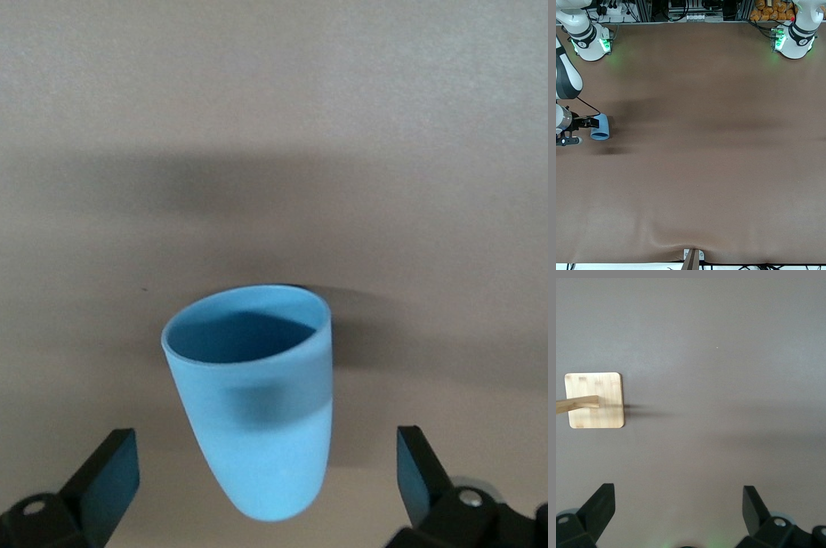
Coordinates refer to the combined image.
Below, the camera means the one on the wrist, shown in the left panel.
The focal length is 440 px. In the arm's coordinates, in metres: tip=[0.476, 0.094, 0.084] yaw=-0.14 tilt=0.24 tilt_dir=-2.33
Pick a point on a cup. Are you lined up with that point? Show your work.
Cup: at (258, 400)
Spot straight below the gripper: (283, 386)
Offset right in the picture ≈ -0.010 m
Offset up in the picture ≈ -0.005 m
Picture right, in the arm's axes = (cos(yaw), sin(yaw)) = (cos(-0.14), sin(-0.14)) = (0.990, -0.140)
Picture up, in the arm's axes = (-sin(yaw), cos(yaw)) = (0.140, 0.990)
Move = offset right · picture right + offset up · picture up = -0.010 · (0.990, -0.140) + (-0.005) · (0.140, 0.990) = (-0.011, -0.004) m
New position = tip + move = (0.476, 0.094) + (-0.011, -0.004) = (0.465, 0.090) m
Distance to move = √((-0.011)² + (-0.004)²) = 0.012 m
Lined up (within 0.02 m)? 0.012 < 0.02, so yes
